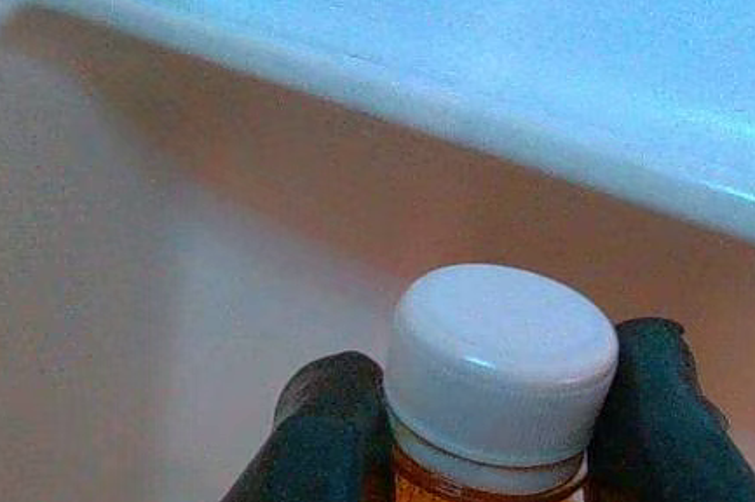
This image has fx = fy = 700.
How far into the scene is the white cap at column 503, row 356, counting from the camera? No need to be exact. ~8 centimeters
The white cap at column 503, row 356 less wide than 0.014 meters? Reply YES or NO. NO
